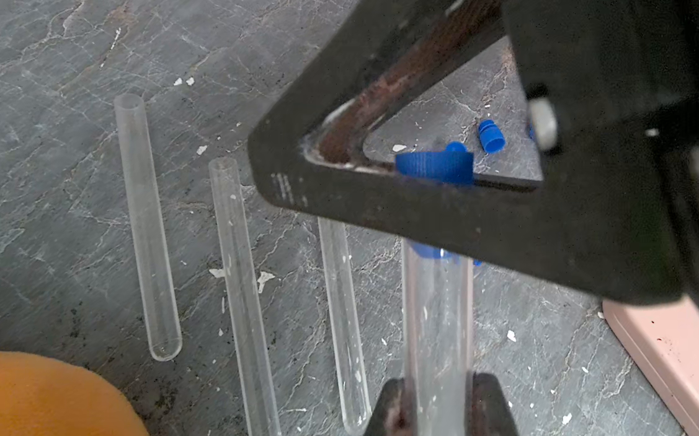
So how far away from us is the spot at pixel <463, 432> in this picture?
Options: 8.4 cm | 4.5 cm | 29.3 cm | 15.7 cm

8.4 cm

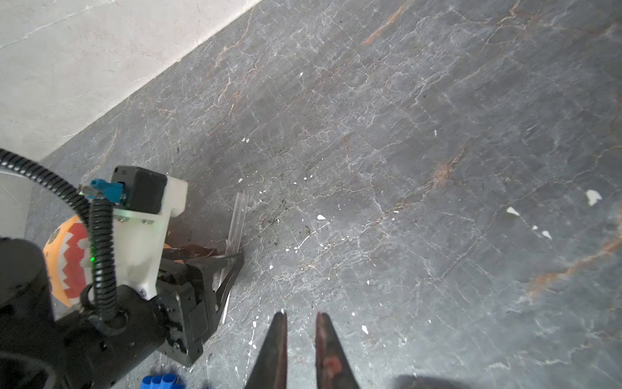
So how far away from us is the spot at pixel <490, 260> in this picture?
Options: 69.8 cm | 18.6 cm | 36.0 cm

18.6 cm

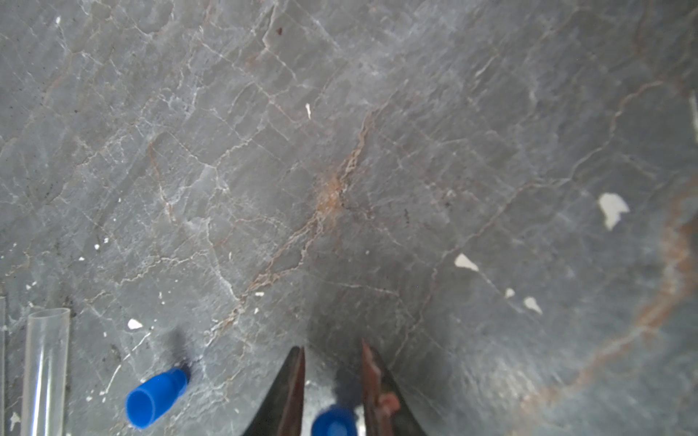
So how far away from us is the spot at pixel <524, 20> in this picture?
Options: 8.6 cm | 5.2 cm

8.6 cm

